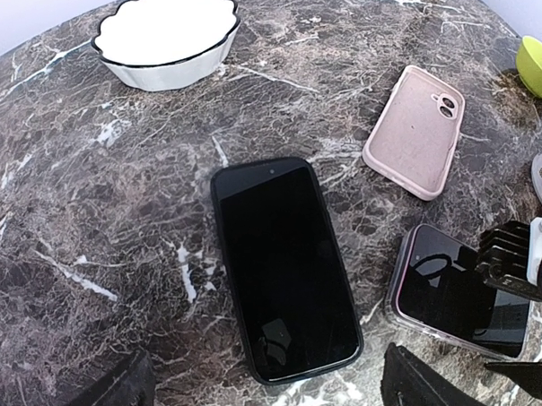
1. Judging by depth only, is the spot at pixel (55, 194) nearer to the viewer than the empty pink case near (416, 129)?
Yes
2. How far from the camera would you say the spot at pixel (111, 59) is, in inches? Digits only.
8.5
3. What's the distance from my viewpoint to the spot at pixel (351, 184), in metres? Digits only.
0.235
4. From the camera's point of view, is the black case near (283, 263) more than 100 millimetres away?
Yes
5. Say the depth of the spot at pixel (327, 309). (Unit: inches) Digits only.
7.3
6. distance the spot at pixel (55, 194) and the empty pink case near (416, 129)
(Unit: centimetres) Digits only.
32.3
